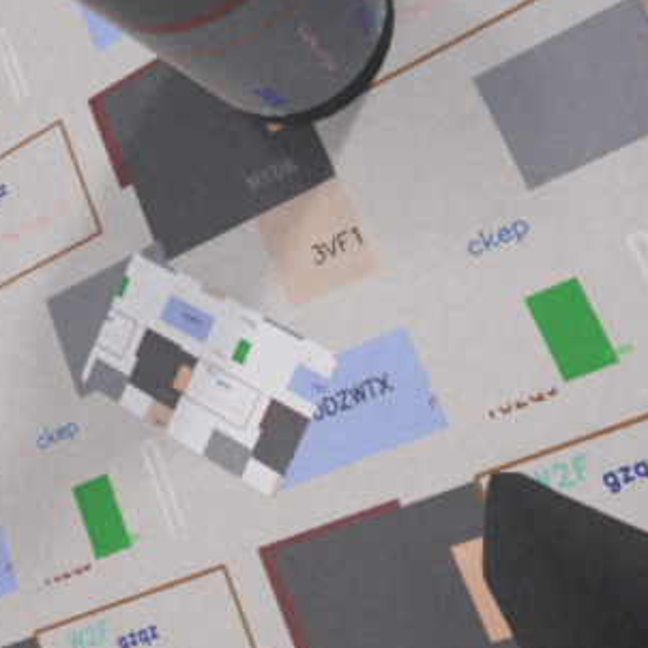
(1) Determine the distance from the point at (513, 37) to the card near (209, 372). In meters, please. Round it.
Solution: 0.15 m
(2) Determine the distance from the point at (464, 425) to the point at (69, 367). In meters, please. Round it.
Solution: 0.15 m
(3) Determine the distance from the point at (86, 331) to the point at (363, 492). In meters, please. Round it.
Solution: 0.12 m
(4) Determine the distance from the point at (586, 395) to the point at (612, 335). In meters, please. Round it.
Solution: 0.02 m
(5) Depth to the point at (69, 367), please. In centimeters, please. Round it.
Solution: 26 cm
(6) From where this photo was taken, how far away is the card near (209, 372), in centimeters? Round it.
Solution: 25 cm
